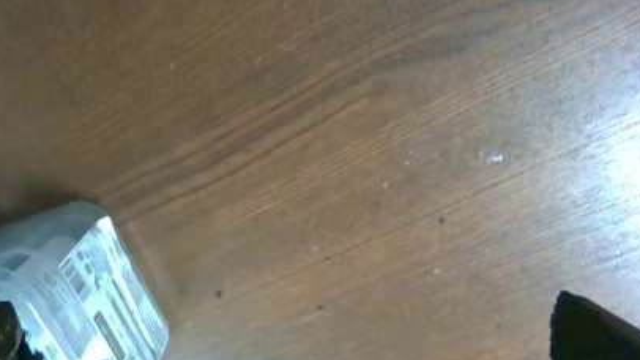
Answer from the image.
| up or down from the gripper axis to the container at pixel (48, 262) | down |
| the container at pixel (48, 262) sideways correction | 103mm to the left |
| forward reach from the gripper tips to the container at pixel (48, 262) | 122mm |
